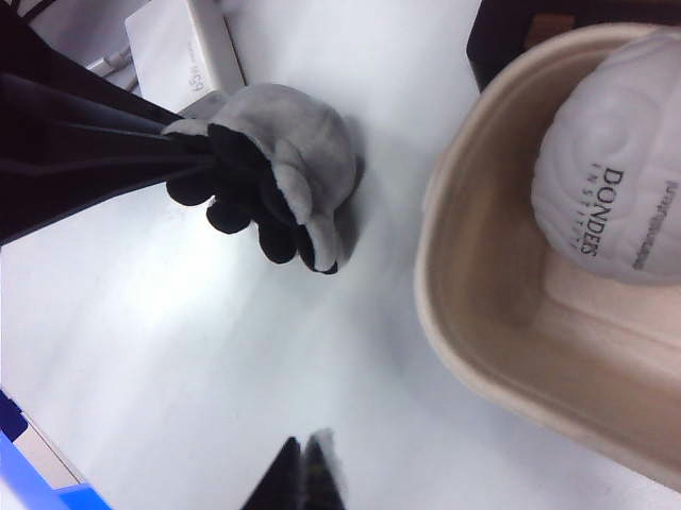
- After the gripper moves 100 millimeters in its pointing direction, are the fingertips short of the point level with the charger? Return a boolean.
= true
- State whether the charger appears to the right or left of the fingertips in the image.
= left
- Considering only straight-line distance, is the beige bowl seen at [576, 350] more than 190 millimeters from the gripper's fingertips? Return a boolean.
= false
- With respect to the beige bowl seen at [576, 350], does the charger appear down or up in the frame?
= up
